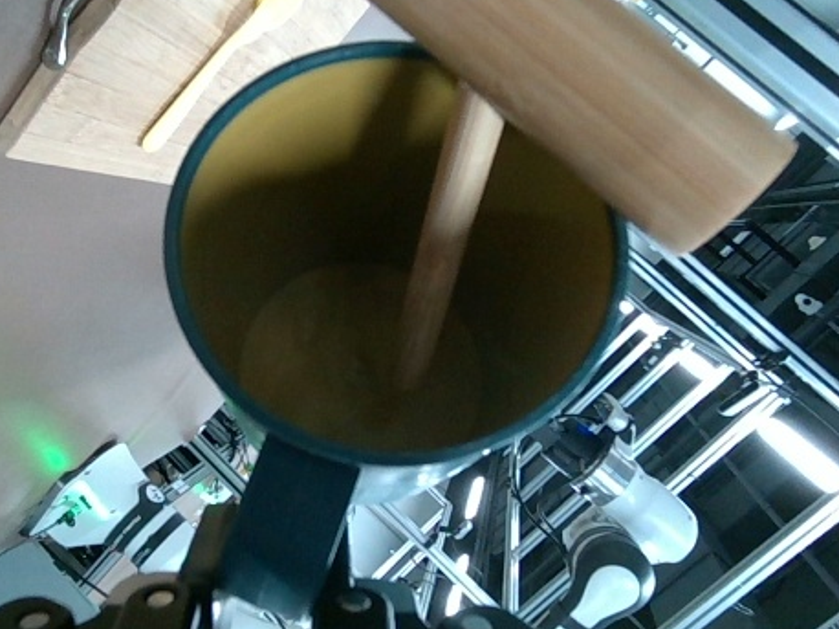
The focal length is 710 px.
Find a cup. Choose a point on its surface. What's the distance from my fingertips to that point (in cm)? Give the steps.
Where the fingertips would meet: at (274, 571), depth ≈ 16.4 cm
Cup: at (299, 195), depth ≈ 15.6 cm
Ahead = object depth - fingertip depth = 15.6 - 16.4 = -0.8 cm
Right of the fingertips ≈ 0.6 cm
Down from the fingertips ≈ -8.6 cm
Total distance = sqrt(ahead^2 + right^2 + down^2) = sqrt((-0.8)^2 + 0.6^2 + (-8.6)^2) = 8.7 cm
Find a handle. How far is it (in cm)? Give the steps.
Pixel: (295, 507)
Opposite edges: (239, 512), (337, 548)
Apparent size = sqrt((337 - 239)^2 + (548 - 512)^2) = 104 px
Physical size ≈ 1.7 cm
Distance from the camera = focal length * physical size / apparent size = 710 * 1.7 / 104 = 11.6 cm
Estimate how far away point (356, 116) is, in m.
0.139
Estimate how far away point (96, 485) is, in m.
1.205
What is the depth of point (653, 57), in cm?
10.4
